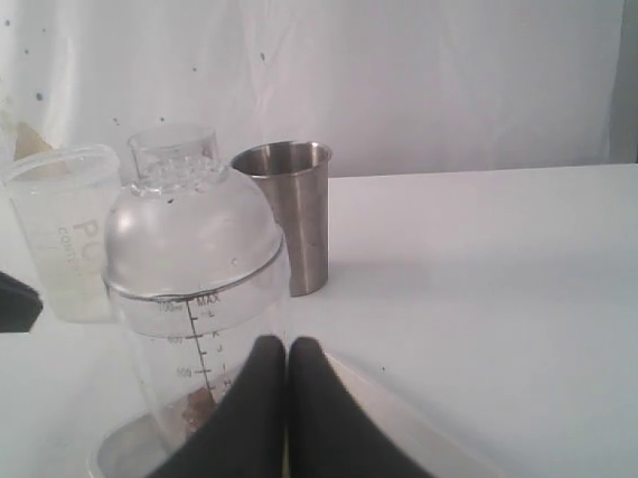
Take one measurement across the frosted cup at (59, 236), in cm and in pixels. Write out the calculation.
Actual span ~ 15.4 cm
Endpoints: (59, 150), (59, 317)
Span in the image = 317 - 150 = 167 px
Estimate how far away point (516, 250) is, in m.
0.525
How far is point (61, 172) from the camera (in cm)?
48.7
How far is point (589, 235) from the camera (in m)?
0.530
